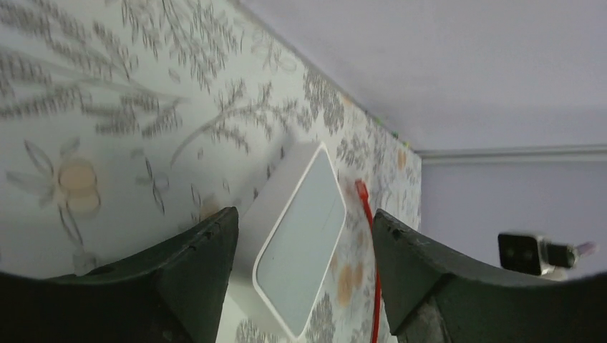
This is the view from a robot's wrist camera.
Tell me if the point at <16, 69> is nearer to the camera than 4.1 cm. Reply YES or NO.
NO.
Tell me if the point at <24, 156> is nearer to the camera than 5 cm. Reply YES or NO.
NO.
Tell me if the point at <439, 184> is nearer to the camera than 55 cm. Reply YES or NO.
NO.
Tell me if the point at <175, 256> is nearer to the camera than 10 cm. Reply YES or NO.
YES.
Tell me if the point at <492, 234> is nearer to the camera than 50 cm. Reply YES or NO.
NO.
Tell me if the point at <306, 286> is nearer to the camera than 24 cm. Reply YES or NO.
YES.
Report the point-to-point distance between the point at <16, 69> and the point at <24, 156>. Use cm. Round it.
2 cm.
